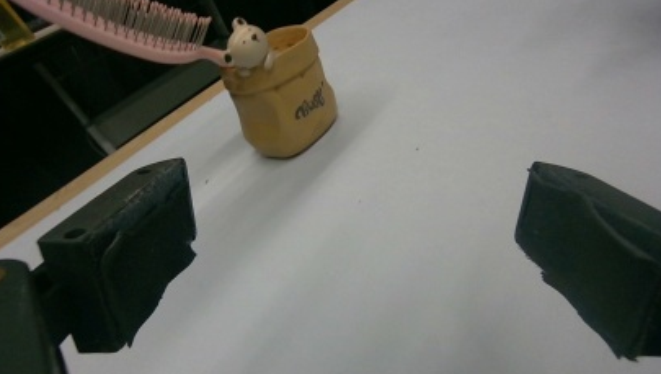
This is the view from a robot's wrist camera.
> Which object, the pink hairbrush seen at column 113, row 20 or point column 121, row 281, has more distance to the camera?
The pink hairbrush seen at column 113, row 20 is the farther one.
> Which object, the tan sack-shaped holder seen at column 283, row 92 or point column 588, row 136, has more distance to the camera?
The tan sack-shaped holder seen at column 283, row 92 is the farther one.
> Which object, point column 323, row 316 or point column 154, row 172, has more distance to the camera?
Point column 323, row 316 is the farther one.
> Which object, point column 286, row 15 or point column 97, row 322, has more distance to the camera?
Point column 286, row 15 is the farther one.
> does point column 482, row 369 exceed 28 cm in distance from the camera
Reply YES or NO.
NO
> If I drew a straight line from the pink hairbrush seen at column 113, row 20 to the tan sack-shaped holder seen at column 283, row 92, how long would it be?
Looks like 10.9 cm.
